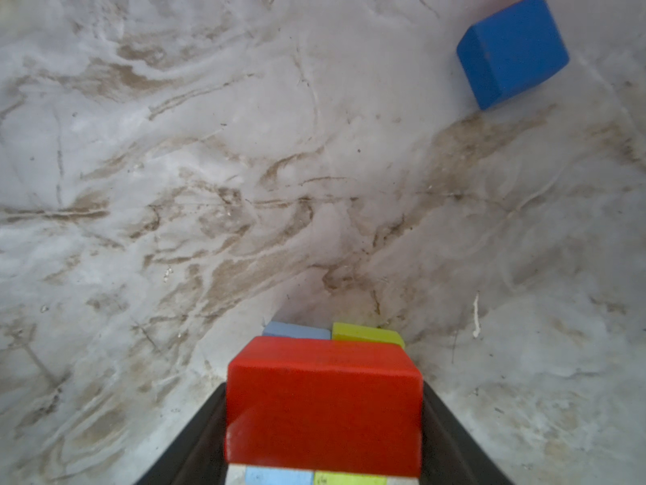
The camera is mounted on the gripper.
Operator: If you cropped inward from the right edge of this photo, which would be cut off first, the light-blue block @ <276, 329> or the blue cube @ <512, 53>?
[a] the blue cube
[b] the light-blue block
Robot: [a]
Operator: If the robot must leave behind whichever item appears nearer the top of the photo, which of the light-blue block @ <276, 329> or the blue cube @ <512, 53> does it take?
[a] the blue cube
[b] the light-blue block
Robot: [b]
Operator: If a wiper moved rightward across the whole photo, which would it pass later, the light-blue block @ <276, 329> or the blue cube @ <512, 53>?
[a] the blue cube
[b] the light-blue block
Robot: [a]
Operator: With a depth crop keeping only points closer than some threshold, which of the yellow cube @ <343, 330> or the red block @ <324, 401> could be kept while the other is removed?
[a] the yellow cube
[b] the red block
Robot: [b]
